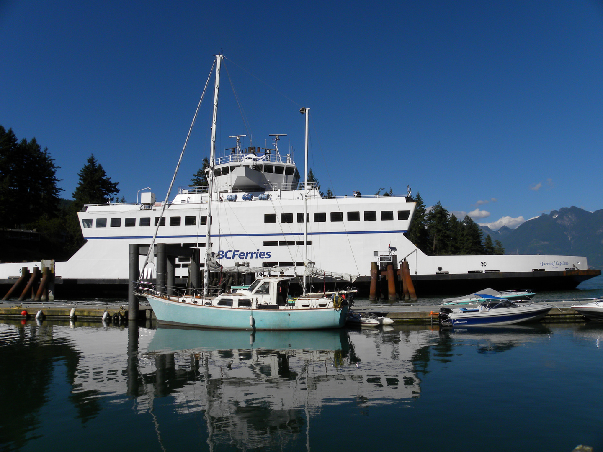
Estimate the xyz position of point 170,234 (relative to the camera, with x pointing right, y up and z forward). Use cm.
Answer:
(-931, -64, 2595)

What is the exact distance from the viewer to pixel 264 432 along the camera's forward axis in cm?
620

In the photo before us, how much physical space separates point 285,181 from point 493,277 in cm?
1575

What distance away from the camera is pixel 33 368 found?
10148 millimetres

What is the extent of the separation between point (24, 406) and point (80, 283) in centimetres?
2125

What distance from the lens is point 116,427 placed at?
6469mm

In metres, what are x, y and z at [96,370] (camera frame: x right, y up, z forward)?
(-5.55, -3.91, 9.90)

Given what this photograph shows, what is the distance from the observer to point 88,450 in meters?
5.68

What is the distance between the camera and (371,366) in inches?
389

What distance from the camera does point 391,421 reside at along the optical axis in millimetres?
6566

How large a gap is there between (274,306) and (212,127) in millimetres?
9059

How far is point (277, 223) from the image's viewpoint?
24.9 meters

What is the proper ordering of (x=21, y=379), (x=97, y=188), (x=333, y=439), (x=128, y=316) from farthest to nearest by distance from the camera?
(x=97, y=188) → (x=128, y=316) → (x=21, y=379) → (x=333, y=439)

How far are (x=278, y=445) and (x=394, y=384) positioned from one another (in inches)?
145

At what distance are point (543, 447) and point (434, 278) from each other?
19.0 meters

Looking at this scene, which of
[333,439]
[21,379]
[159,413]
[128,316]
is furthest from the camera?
[128,316]

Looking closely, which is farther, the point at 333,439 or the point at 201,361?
the point at 201,361

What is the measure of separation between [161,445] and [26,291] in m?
25.0

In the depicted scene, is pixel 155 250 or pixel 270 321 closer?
pixel 270 321

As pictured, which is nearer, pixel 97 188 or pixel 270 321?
pixel 270 321

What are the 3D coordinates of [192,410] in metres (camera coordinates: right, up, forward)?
(-2.13, -3.61, 7.16)

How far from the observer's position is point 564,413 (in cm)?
686

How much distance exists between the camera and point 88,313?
18812 millimetres
